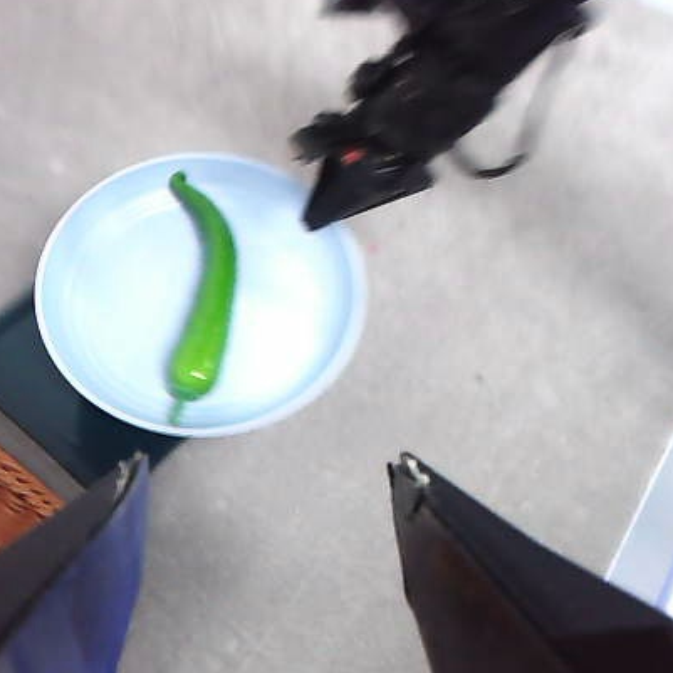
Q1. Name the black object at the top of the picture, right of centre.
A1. a robot arm's gripper

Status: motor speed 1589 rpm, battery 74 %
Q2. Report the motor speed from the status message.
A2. 1589 rpm

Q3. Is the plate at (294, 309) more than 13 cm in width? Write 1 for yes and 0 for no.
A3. 1

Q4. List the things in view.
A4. A green pepper, a pale blue plate, a black robot gripper, two dark gripper jaws, a dark flat object under the plate, part of a brown textured item and a white edge at the right.

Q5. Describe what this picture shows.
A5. A long green pepper lies on a pale blue plate on a grey surface, with a black robot gripper reaching over the plate's edge and another gripper's jaws in the foreground.

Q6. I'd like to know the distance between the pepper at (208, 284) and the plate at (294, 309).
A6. 5.4 cm

